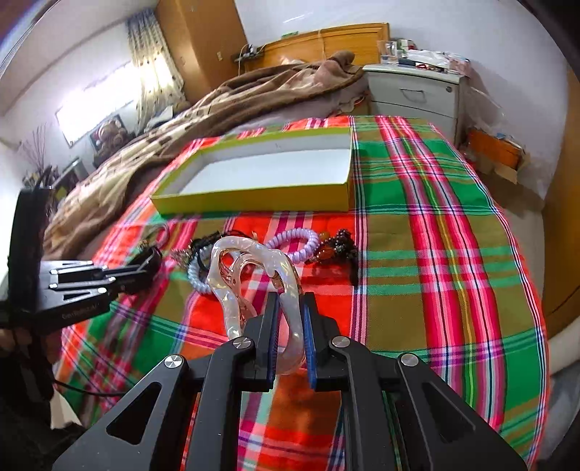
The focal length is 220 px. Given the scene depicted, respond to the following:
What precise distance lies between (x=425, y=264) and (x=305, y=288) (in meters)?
0.10

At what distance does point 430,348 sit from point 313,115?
756mm

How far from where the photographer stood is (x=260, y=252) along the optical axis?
0.436 ft

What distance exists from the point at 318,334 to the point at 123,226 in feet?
1.26

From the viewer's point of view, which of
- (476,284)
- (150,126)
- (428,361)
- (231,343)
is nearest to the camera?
(231,343)

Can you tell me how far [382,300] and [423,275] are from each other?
0.131ft

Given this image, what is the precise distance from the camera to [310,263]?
180mm

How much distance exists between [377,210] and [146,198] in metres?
0.39

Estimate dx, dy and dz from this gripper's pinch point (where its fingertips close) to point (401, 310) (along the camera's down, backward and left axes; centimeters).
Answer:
(1.0, -0.6, -7.7)

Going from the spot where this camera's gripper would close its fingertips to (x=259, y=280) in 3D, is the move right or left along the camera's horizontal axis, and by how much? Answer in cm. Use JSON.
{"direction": "left", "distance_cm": 2.5}

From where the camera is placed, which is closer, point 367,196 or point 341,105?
point 367,196

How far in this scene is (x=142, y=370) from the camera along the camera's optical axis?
138 millimetres

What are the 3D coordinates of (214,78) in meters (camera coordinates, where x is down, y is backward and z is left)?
(-1.489, -1.533, 0.669)

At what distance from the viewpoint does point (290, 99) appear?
2.023ft

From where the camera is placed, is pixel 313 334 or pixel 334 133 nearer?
pixel 313 334

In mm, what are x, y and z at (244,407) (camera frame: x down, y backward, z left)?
(105, -113, 28)

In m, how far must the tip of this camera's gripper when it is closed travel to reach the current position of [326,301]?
0.04

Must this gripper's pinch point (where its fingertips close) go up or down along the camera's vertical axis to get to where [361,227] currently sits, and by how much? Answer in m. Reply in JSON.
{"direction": "up", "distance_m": 0.050}

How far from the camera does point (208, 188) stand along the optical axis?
307 millimetres

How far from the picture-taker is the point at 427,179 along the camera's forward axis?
21.4 centimetres

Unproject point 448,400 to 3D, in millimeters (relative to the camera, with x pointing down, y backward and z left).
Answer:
(46, -40, -47)

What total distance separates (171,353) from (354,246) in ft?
0.56

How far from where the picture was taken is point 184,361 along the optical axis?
0.202ft

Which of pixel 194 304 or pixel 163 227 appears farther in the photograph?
pixel 163 227

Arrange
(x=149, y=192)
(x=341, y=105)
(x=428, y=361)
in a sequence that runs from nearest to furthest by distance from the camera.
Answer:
(x=428, y=361) → (x=149, y=192) → (x=341, y=105)

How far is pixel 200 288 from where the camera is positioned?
0.580 feet

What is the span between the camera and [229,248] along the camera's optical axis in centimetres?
13.9
